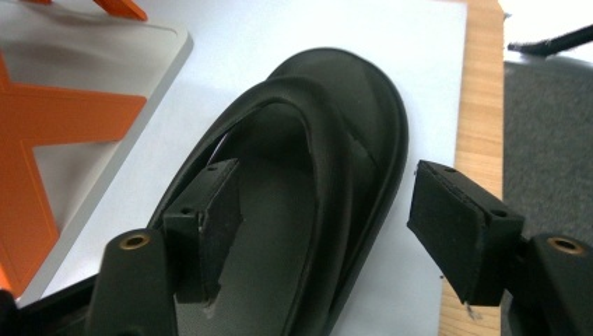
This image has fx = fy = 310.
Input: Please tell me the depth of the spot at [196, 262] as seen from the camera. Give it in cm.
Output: 7.1
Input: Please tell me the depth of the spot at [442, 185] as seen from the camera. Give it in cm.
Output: 8.5
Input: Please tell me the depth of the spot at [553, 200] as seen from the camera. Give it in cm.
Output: 81.3
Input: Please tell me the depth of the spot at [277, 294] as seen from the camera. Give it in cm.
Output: 15.7
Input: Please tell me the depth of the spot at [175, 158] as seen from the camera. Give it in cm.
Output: 21.8
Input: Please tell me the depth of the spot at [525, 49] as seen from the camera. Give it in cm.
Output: 102.6
